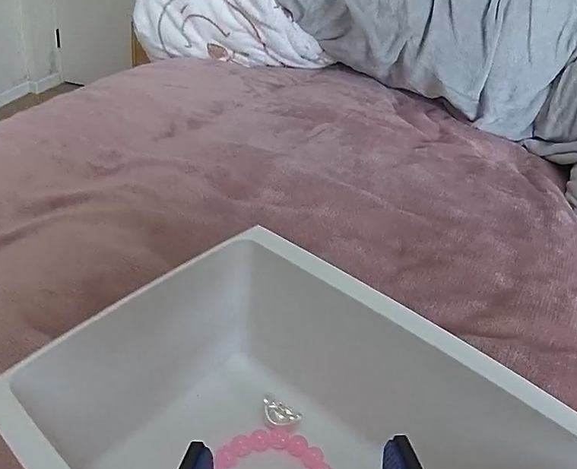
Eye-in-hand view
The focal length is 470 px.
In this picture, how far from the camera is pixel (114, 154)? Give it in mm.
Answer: 475 millimetres
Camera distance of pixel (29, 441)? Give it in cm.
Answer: 14.6 centimetres
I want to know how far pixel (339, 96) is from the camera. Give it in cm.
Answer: 70.2 centimetres
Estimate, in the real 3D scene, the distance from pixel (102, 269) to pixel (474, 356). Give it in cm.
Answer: 27.8 centimetres
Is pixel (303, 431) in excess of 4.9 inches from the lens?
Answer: Yes
